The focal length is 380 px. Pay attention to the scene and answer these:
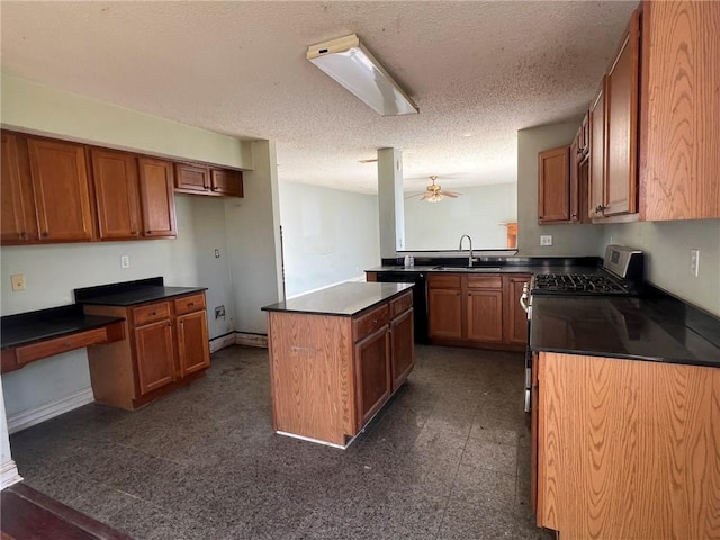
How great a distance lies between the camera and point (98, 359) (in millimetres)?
3014

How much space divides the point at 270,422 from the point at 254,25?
7.86ft

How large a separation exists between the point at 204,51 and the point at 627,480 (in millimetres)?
2746

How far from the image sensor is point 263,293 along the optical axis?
14.2 ft

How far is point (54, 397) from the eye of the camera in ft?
9.43

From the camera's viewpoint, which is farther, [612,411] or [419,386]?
[419,386]

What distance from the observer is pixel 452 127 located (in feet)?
12.4

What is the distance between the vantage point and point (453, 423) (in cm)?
253

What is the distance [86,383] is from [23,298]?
32.5 inches

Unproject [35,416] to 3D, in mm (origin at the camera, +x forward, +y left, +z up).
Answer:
(2744, 2358, -1067)

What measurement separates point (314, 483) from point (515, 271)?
280cm

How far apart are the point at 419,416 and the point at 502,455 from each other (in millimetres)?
635

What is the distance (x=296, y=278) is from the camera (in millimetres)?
7254

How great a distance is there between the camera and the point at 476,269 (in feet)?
13.2

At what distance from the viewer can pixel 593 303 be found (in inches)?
83.4

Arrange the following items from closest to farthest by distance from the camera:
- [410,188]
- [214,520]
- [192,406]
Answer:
[214,520] → [192,406] → [410,188]

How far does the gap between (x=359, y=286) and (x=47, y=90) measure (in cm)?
252

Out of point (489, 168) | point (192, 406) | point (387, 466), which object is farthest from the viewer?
point (489, 168)

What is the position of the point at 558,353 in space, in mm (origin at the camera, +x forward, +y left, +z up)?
(1375, -723, -305)

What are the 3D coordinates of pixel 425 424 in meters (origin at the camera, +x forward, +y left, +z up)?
(2.53, -0.44, -1.03)

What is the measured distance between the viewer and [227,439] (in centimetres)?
244

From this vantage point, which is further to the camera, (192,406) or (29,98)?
(192,406)

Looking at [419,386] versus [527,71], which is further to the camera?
[419,386]
